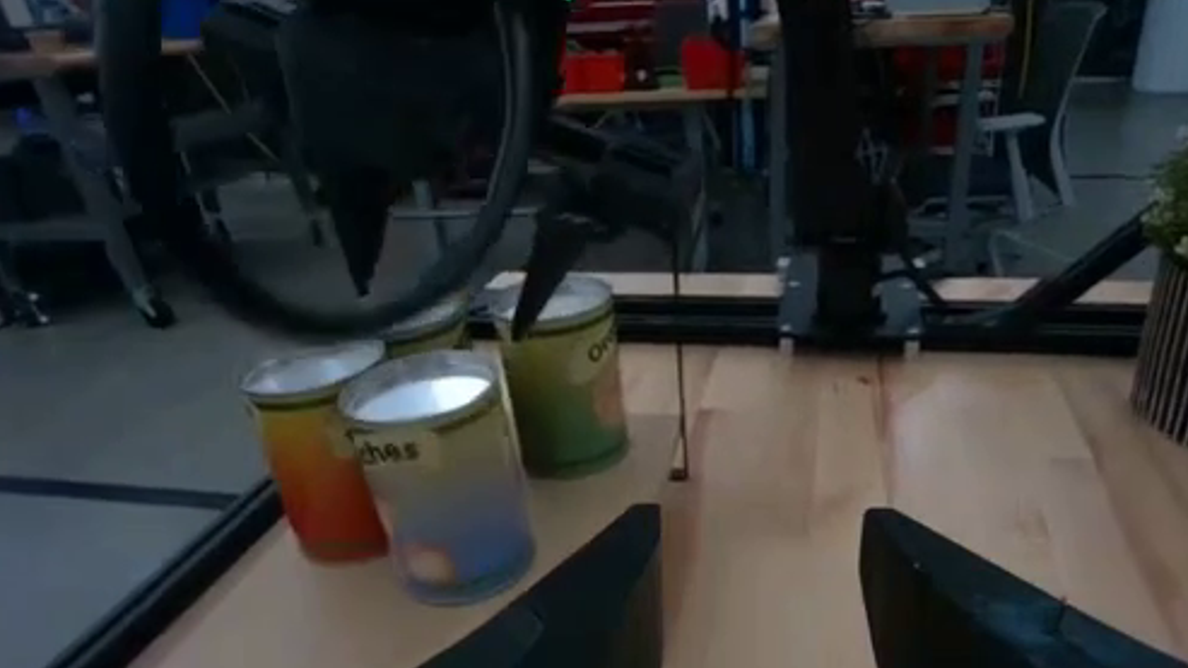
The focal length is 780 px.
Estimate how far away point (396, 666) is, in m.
0.327
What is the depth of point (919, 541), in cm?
9.3
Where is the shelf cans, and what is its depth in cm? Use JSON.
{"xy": [434, 466], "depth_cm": 34.4}
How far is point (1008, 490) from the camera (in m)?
0.488
